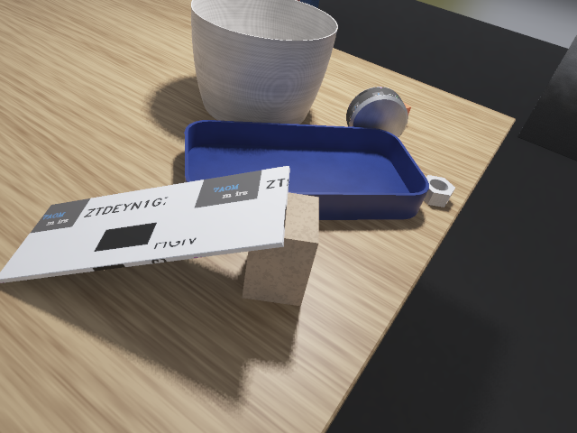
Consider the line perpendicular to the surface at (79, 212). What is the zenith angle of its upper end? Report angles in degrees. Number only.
22
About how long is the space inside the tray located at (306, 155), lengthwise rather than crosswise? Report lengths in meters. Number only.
0.28
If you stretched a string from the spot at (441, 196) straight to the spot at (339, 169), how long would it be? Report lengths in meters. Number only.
0.14
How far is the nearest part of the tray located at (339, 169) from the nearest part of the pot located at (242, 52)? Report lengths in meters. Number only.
0.03
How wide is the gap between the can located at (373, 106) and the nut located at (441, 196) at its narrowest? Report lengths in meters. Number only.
0.09
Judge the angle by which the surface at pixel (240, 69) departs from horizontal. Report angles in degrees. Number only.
85
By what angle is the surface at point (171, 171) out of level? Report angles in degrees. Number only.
0
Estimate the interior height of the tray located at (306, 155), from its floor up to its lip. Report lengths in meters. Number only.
0.03
